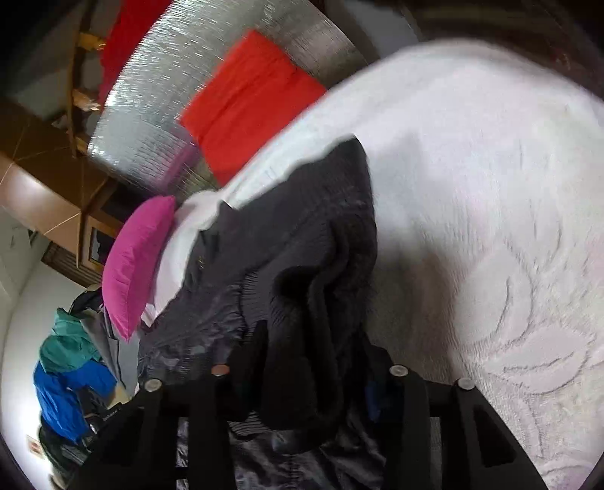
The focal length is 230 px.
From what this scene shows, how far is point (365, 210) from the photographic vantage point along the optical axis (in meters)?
0.128

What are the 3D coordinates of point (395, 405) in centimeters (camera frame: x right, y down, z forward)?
(3.1, 4.9, 6.6)

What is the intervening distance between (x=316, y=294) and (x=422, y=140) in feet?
0.534

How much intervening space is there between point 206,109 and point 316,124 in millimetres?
447

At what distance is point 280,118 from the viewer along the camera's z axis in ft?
1.527

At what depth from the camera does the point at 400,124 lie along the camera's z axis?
7.25 inches

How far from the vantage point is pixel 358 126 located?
0.236m

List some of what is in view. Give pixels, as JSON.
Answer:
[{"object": "jacket", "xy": [302, 264]}]

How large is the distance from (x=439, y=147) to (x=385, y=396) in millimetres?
176

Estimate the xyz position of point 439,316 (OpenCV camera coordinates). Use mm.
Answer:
(72, 28, 108)

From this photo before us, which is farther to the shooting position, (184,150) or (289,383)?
(184,150)

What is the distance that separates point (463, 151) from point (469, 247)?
81mm

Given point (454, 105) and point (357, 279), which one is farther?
point (454, 105)

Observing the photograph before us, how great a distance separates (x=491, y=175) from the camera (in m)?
0.107

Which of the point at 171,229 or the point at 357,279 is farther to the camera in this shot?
the point at 171,229

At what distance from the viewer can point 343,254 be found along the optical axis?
0.112 meters

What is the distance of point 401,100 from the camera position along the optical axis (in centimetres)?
19.7

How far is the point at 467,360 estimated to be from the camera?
0.088m
